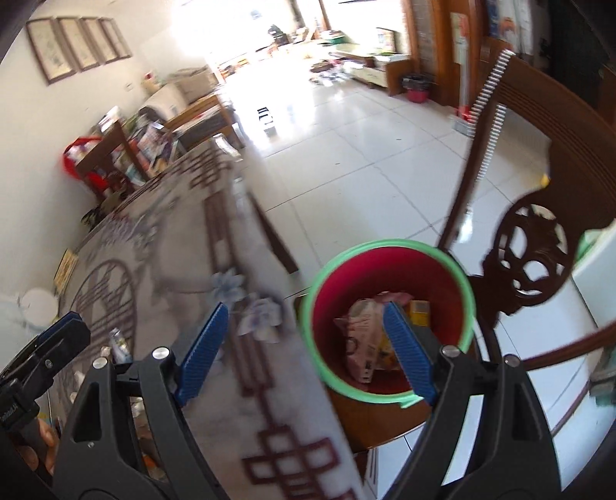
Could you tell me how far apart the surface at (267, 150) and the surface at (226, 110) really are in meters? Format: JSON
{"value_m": 0.52}
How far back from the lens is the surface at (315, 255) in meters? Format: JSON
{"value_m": 1.17}
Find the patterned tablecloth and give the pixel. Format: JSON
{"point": [162, 277]}
